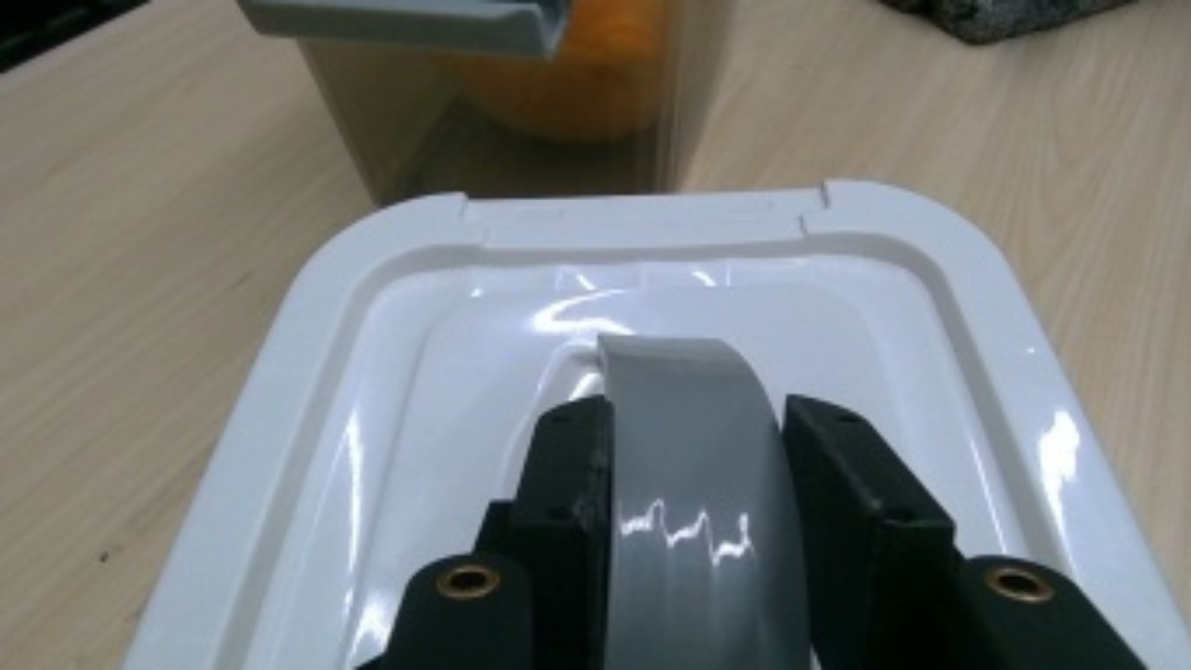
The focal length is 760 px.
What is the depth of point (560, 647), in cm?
7.5
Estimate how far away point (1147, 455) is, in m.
0.23
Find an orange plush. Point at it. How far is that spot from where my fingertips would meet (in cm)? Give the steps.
Where the fingertips would meet: at (693, 458), depth ≈ 11.4 cm
Orange plush: at (574, 99), depth ≈ 24.5 cm
Forward = object depth - fingertip depth = 24.5 - 11.4 = 13.1 cm
Right of the fingertips ≈ -2.7 cm
Down from the fingertips ≈ -10.8 cm
Total distance = √(forward² + right² + down²) = √(13.1² + (-2.7)² + (-10.8)²) = 17.2 cm
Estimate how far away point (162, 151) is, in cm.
36.1
